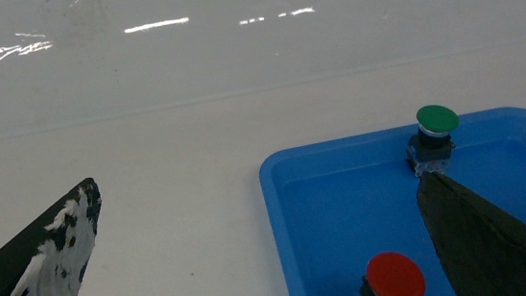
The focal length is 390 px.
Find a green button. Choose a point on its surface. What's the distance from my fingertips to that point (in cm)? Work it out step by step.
Where the fingertips would meet: pixel (261, 189), depth ≈ 10.0 cm
Green button: pixel (435, 117), depth ≈ 38.9 cm
Ahead = object depth - fingertip depth = 38.9 - 10.0 = 28.9 cm
Right of the fingertips ≈ 20.0 cm
Down from the fingertips ≈ -0.7 cm
Straight-line distance = √(ahead² + right² + down²) = √(28.9² + 20.0² + (-0.7)²) = 35.2 cm
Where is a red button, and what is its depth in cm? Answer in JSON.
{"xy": [396, 281], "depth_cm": 26.7}
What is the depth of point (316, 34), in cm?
59.9
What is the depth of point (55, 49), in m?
0.576
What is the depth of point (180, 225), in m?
0.424
